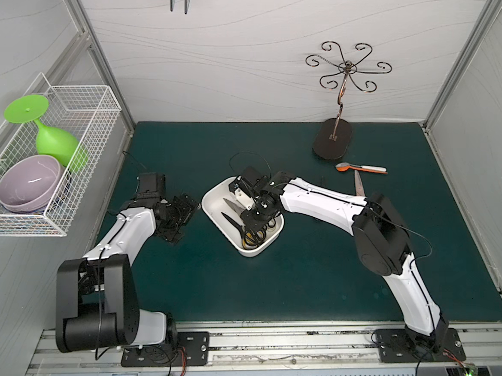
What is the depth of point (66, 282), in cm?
43.7
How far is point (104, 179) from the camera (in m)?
1.086
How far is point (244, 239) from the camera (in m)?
0.913
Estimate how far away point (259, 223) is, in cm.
83.1
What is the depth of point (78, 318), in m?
0.434
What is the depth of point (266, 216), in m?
0.807
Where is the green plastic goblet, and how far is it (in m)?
(67, 148), 0.642 m
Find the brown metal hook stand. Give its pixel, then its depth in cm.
(327, 144), 117.1 cm
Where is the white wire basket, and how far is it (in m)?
(52, 150), 0.647 m
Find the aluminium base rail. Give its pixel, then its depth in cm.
(234, 347), 76.7 cm
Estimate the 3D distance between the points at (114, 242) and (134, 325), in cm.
12.8
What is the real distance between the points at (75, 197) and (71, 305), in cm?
26.2
